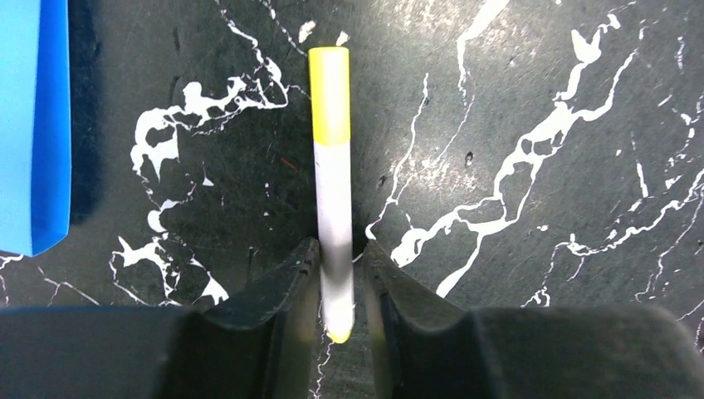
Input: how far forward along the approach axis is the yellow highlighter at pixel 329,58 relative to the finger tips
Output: Looks like 2.4cm.
